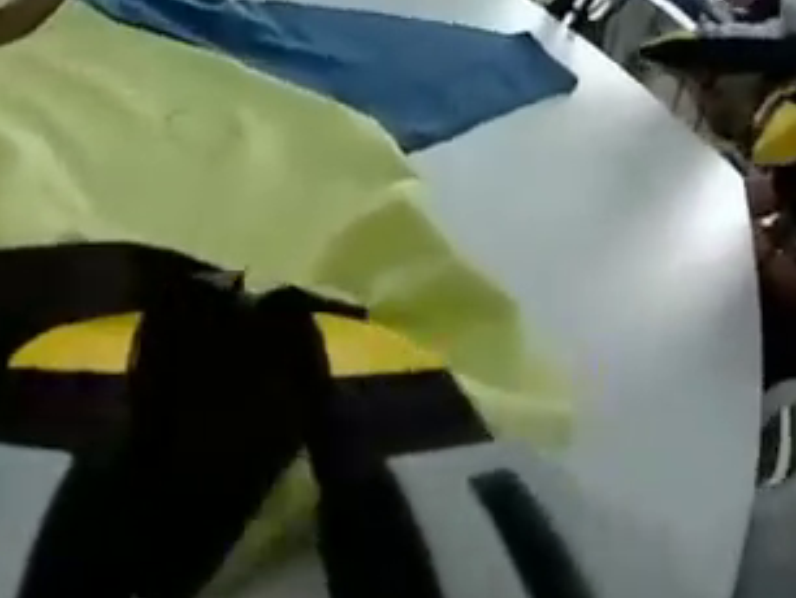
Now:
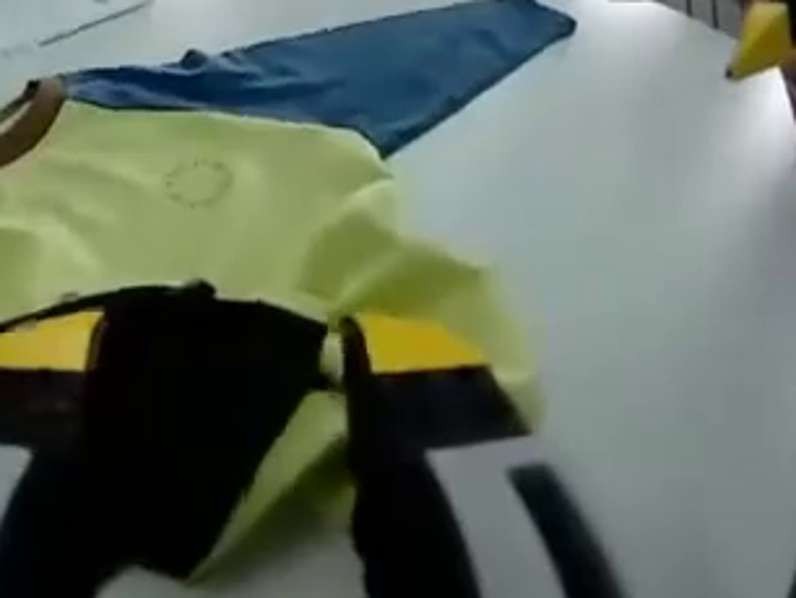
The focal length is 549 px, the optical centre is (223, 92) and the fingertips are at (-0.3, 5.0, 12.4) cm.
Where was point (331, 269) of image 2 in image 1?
[360, 265]
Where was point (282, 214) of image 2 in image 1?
[298, 190]
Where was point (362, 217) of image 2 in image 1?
[404, 217]
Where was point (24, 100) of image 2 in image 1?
out of view
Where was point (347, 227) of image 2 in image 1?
[380, 222]
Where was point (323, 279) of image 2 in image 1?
[351, 275]
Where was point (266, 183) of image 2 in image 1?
[281, 150]
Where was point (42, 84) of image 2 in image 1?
out of view
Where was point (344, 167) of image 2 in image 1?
[367, 154]
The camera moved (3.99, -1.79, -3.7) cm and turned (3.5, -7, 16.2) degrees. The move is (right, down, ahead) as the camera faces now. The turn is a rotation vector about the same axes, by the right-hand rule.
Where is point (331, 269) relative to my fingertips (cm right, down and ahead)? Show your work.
Same point in image 1: (360, 265)
Lens distortion: small
With the camera's turn undone = (360, 265) rotated by (-3.5, 7, -16.2) degrees = (488, 253)
Disparity in x = 488 − 331 = 157 px
Pixels from centre = 488 − 223 = 265 px
Depth = (focal length × move right − pixels from centre × move ahead) / disparity = (549 × 3.99 − 265 × (-3.7)) / 157 = (2190.51 − (-980.5)) / 157 = 3171.01 / 157 = 20.2 cm
Right of the camera ≈ 4.2 cm
Down from the camera ≈ 6.8 cm
Offset = (right, down, depth) − fingertips = (4.2, 6.8, 20.2) − (-0.3, 5.0, 12.4) = (4.5, 1.8, 7.8) cm
Between the fingers? no
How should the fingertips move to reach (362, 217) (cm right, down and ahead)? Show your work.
Same point in image 1: (404, 217)
Lens distortion: small
With the camera's turn undone = (404, 217) rotated by (-3.5, 7, -16.2) degrees = (519, 191)
Disparity in x = 519 − 362 = 157 px
Pixels from centre = 519 − 223 = 296 px
Depth = (focal length × move right − pixels from centre × move ahead) / disparity = (549 × 3.99 − 296 × (-3.7)) / 157 = (2190.51 − (-1095.2)) / 157 = 3285.71 / 157 = 20.9 cm
Right of the camera ≈ 5.6 cm
Down from the camera ≈ 5.0 cm
Offset = (right, down, depth) − fingertips = (5.6, 5.0, 20.9) − (-0.3, 5.0, 12.4) = (5.9, 0.0, 8.5) cm
Between the fingers? no
